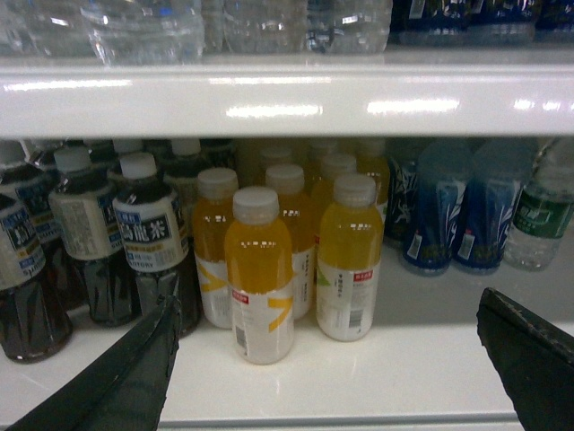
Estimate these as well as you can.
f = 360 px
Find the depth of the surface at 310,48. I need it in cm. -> 26.5
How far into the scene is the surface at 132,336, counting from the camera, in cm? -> 8.0
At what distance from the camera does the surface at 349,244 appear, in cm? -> 34.4
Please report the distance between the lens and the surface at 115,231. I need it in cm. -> 37.8
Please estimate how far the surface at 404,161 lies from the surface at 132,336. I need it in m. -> 0.478
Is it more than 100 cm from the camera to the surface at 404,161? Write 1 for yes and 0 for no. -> 0
